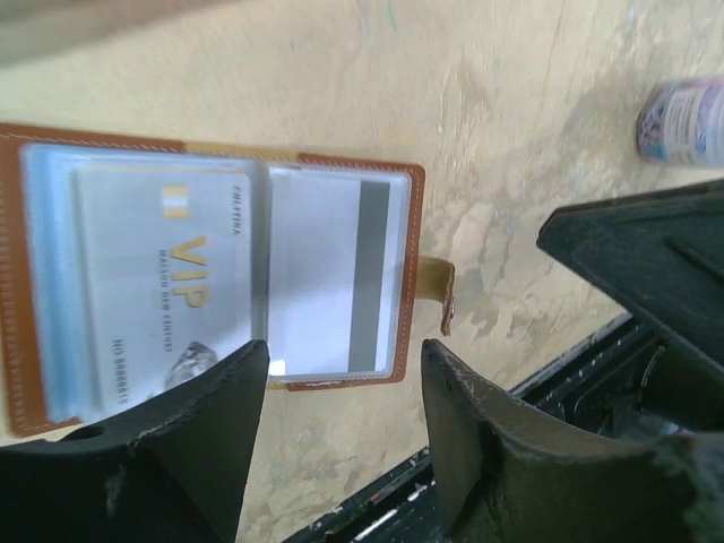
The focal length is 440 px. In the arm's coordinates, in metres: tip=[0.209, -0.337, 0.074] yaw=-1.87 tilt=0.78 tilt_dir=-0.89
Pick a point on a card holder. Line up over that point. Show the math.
Card holder: at (154, 253)
Going straight down, the gripper lands at: (293, 313)
Error right in the image ≈ -0.052 m
Error up in the image ≈ 0.031 m
Image right, in the arm's axes = (cos(yaw), sin(yaw)) = (cos(-1.87), sin(-1.87)) = (-0.295, -0.956)
Image up, in the arm's axes = (-sin(yaw), cos(yaw)) = (0.956, -0.295)
Move = error right × image right + error up × image up = -0.052 × (-0.295, -0.956) + 0.031 × (0.956, -0.295) = (0.045, 0.041) m
New position = tip + move = (0.209, -0.337) + (0.045, 0.041) = (0.254, -0.296) m
Distance to move = √(0.045² + 0.041²) = 0.061 m
Lined up to begin with (within 0.02 m)? 0.061 ≥ 0.02, so no
